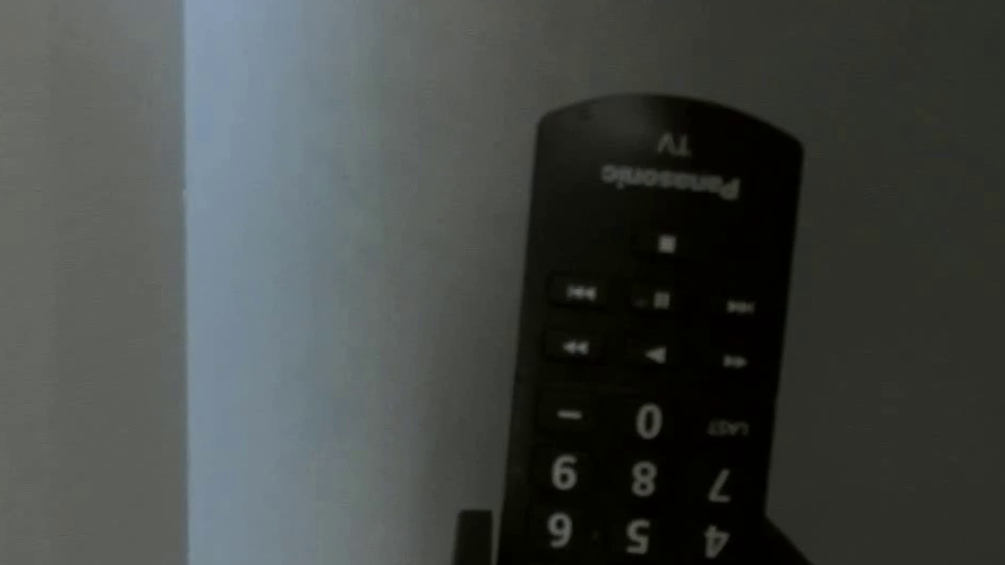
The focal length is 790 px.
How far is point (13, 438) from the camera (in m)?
0.208
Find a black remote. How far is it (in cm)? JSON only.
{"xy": [642, 395], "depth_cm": 13.5}
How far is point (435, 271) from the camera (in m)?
0.210
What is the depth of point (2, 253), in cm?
20.2
